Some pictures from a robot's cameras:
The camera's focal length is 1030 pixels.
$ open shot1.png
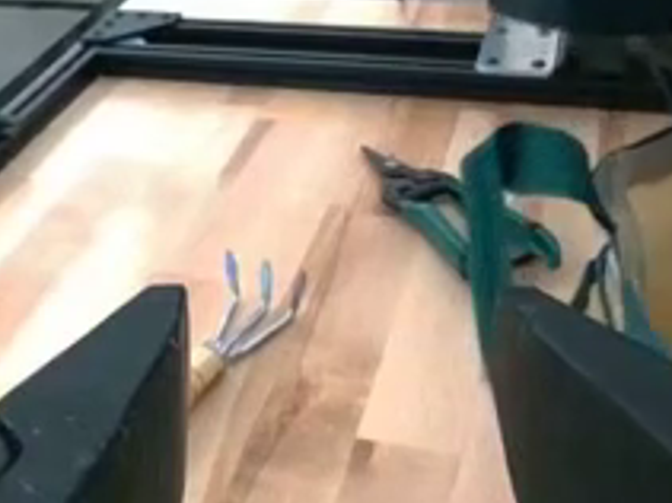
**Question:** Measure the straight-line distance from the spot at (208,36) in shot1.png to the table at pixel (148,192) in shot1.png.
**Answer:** 21.3 cm

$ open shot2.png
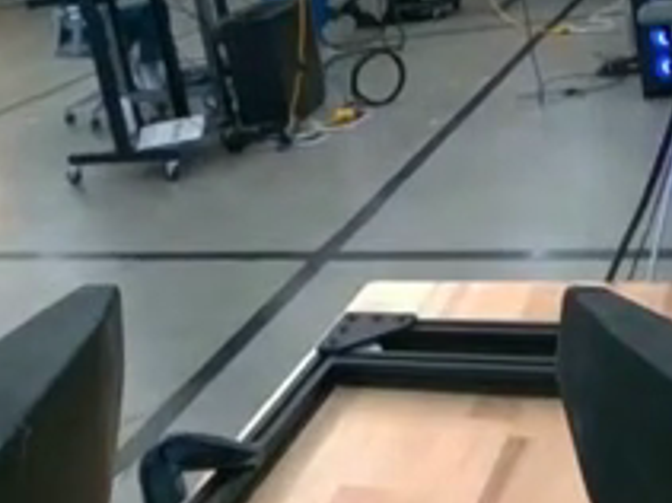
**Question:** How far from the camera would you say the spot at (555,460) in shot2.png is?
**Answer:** 64.9 cm

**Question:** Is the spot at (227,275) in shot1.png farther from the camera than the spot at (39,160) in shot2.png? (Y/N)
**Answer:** N

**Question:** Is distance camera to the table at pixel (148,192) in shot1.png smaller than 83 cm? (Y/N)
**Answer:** Y

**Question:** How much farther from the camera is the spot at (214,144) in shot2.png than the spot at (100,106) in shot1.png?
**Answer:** 401.5 cm

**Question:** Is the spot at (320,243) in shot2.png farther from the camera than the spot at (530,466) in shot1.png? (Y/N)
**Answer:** Y

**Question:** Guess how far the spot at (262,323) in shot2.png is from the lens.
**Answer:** 299.0 cm

